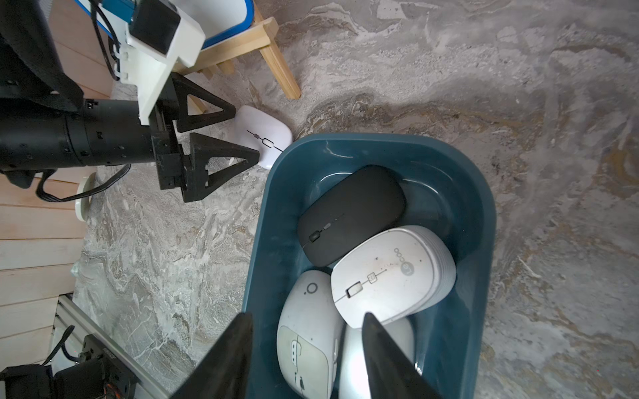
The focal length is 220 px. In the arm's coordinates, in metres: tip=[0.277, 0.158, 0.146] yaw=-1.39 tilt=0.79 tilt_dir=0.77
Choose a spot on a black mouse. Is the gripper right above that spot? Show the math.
Black mouse: at (353, 213)
Where the gripper would land: (368, 284)
Gap right in the picture ≈ -0.016 m
Gap up in the picture ≈ 0.055 m
Picture right, in the arm's axes = (cos(yaw), sin(yaw)) = (cos(-1.39), sin(-1.39)) = (0.180, -0.984)
Picture up, in the arm's axes = (-sin(yaw), cos(yaw)) = (0.984, 0.180)
Move = gap right × picture right + gap up × picture up = -0.016 × (0.180, -0.984) + 0.055 × (0.984, 0.180) = (0.051, 0.026) m
New position = tip + move = (0.277, 0.158) + (0.051, 0.026) = (0.328, 0.184) m
Distance to move = √(0.051² + 0.026²) = 0.057 m
Lined up (within 0.02 m)? 0.057 ≥ 0.02, so no
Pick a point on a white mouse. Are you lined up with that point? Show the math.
White mouse: at (390, 273)
Where the gripper would land: (368, 284)
Gap right in the picture ≈ 0.017 m
Gap up in the picture ≈ 0.009 m
Picture right, in the arm's axes = (cos(yaw), sin(yaw)) = (cos(-1.39), sin(-1.39)) = (0.180, -0.984)
Picture up, in the arm's axes = (-sin(yaw), cos(yaw)) = (0.984, 0.180)
Move = gap right × picture right + gap up × picture up = 0.017 × (0.180, -0.984) + 0.009 × (0.984, 0.180) = (0.012, -0.015) m
New position = tip + move = (0.277, 0.158) + (0.012, -0.015) = (0.289, 0.143) m
Distance to move = √(0.012² + (-0.015)²) = 0.019 m
Lined up (within 0.02 m)? 0.019 < 0.02, so yes
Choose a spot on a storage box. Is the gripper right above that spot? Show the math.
Storage box: at (484, 207)
Where the gripper would land: (368, 284)
Gap right in the picture ≈ 0.075 m
Gap up in the picture ≈ 0.051 m
Picture right, in the arm's axes = (cos(yaw), sin(yaw)) = (cos(-1.39), sin(-1.39)) = (0.180, -0.984)
Picture up, in the arm's axes = (-sin(yaw), cos(yaw)) = (0.984, 0.180)
Move = gap right × picture right + gap up × picture up = 0.075 × (0.180, -0.984) + 0.051 × (0.984, 0.180) = (0.064, -0.065) m
New position = tip + move = (0.277, 0.158) + (0.064, -0.065) = (0.341, 0.093) m
Distance to move = √(0.064² + (-0.065)²) = 0.091 m
Lined up (within 0.02 m)? 0.091 ≥ 0.02, so no
